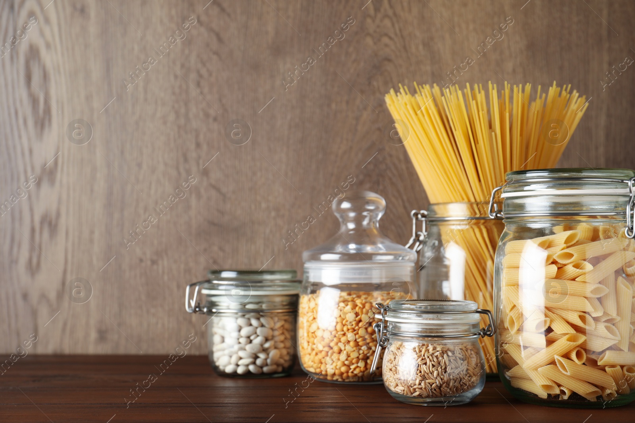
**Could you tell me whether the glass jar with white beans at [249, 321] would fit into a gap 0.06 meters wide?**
no

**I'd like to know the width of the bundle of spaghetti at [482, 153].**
approximately 0.130 meters

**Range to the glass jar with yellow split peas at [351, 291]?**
approximately 0.711 meters

